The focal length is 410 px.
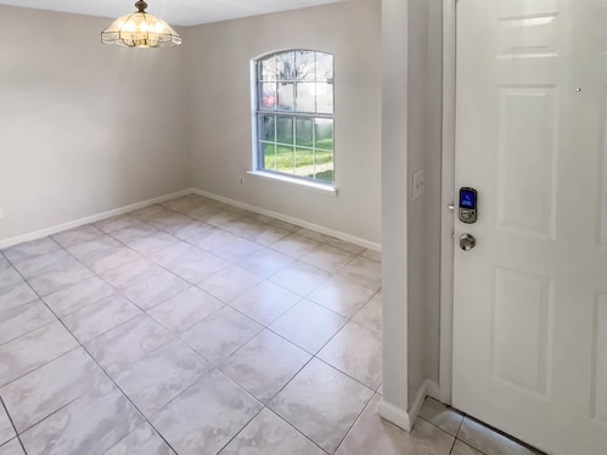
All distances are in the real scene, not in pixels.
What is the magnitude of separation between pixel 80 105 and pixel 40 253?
5.71 feet

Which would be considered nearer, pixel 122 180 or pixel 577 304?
pixel 577 304

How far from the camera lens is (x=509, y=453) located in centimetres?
181

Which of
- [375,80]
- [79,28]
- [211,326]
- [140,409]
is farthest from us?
[79,28]

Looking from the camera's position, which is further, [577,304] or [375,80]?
[375,80]

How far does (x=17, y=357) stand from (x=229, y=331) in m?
1.28

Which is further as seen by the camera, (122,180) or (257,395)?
(122,180)

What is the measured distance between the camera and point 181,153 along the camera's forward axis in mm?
5846

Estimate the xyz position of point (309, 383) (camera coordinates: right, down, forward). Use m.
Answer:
(0.03, 0.86, 2.30)

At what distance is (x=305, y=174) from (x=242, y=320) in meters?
2.31

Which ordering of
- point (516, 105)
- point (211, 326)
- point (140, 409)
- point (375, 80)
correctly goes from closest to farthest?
point (516, 105)
point (140, 409)
point (211, 326)
point (375, 80)

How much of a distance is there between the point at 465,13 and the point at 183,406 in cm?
226

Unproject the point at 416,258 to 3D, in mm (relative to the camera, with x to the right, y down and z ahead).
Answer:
(514, 138, 1855)

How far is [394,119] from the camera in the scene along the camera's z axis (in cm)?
167

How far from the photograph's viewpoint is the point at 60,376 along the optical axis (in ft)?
7.89

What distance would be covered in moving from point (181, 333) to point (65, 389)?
72cm

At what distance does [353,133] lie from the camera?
4.05m

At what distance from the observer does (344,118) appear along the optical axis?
408 cm

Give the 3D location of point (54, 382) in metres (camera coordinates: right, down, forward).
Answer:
(-1.40, 0.87, 2.36)

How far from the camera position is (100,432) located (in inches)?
79.4

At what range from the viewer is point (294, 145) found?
4.83 metres

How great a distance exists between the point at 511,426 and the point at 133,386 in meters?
1.93

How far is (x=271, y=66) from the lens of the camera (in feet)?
15.9
